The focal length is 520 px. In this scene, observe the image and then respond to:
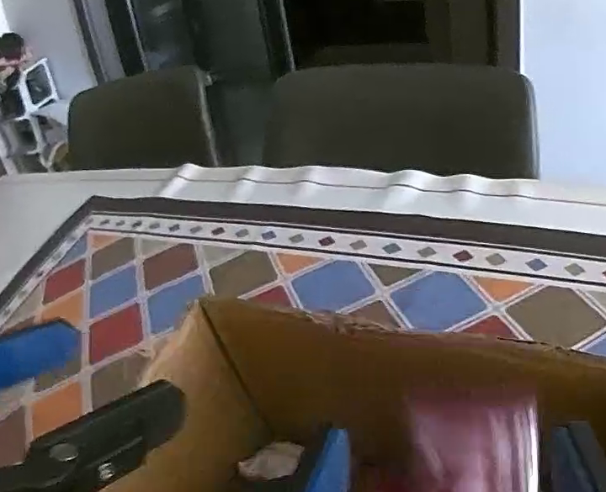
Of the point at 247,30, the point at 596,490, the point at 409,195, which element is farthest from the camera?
the point at 247,30

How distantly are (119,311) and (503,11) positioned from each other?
3.498ft

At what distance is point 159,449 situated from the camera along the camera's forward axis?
0.807ft

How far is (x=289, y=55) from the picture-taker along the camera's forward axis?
1577 mm

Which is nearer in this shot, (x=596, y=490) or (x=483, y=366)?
(x=596, y=490)

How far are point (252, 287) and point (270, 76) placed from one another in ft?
4.288

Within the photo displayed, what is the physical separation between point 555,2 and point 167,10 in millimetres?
1306

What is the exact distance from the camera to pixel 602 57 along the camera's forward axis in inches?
41.01

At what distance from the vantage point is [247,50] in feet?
5.433

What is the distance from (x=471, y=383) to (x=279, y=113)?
55.6 centimetres

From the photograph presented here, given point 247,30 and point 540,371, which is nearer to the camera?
point 540,371

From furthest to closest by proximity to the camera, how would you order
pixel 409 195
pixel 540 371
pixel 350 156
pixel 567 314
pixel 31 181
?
pixel 31 181
pixel 350 156
pixel 409 195
pixel 567 314
pixel 540 371

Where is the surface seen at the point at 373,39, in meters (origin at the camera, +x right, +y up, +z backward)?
(0.397, 1.361, -3.225)

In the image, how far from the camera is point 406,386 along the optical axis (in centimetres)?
24.2

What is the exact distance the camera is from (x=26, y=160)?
2019 millimetres

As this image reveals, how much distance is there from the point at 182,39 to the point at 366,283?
1.587 metres

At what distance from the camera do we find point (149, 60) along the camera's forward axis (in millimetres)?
1872

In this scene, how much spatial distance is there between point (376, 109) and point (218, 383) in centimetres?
45.5

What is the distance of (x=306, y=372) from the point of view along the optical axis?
0.272 m

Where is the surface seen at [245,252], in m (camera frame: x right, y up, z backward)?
(-0.063, -0.007, -0.567)

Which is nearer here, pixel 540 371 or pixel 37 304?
pixel 540 371

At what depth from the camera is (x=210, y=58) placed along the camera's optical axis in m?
1.752

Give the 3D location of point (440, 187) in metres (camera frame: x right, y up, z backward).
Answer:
(0.156, 0.069, -0.580)
